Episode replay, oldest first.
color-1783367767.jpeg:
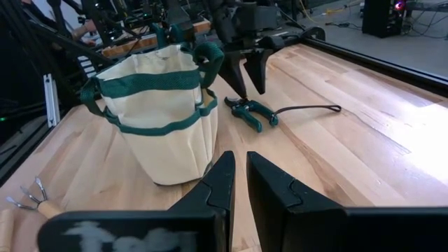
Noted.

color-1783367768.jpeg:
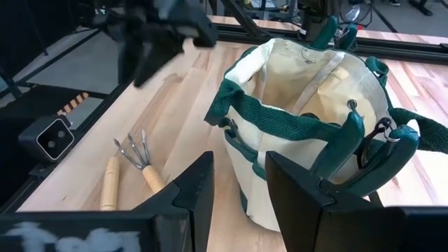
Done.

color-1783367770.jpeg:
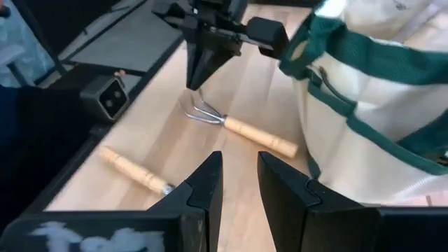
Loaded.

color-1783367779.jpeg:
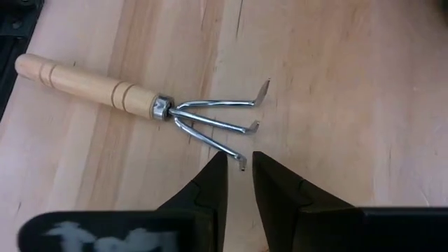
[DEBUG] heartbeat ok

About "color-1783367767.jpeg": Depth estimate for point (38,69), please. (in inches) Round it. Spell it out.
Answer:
Twenty-four inches.
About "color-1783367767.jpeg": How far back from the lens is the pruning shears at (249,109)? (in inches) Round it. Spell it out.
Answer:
Seventeen inches.
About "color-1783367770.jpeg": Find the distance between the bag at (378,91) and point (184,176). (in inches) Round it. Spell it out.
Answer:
Eight inches.
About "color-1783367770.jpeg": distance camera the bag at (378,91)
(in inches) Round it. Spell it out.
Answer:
Five inches.
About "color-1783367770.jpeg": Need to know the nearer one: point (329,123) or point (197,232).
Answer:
Point (197,232).
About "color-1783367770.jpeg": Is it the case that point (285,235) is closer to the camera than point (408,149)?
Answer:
Yes.
